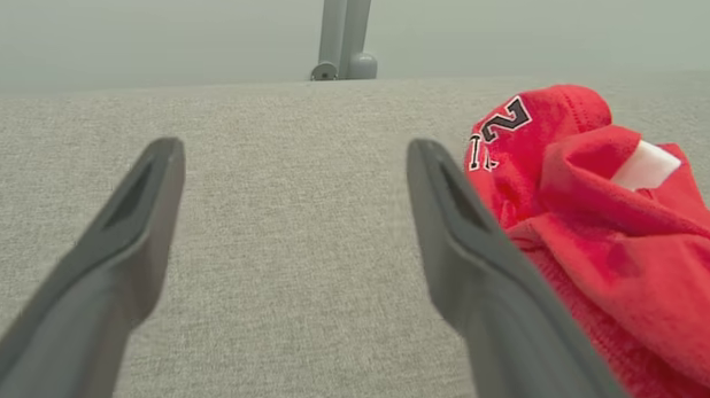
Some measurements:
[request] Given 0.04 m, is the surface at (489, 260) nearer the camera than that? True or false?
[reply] false
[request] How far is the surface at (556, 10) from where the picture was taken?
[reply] 0.805 m
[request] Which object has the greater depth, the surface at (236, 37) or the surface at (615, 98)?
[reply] the surface at (236, 37)
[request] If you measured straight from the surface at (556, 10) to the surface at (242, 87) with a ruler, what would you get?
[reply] 0.568 m
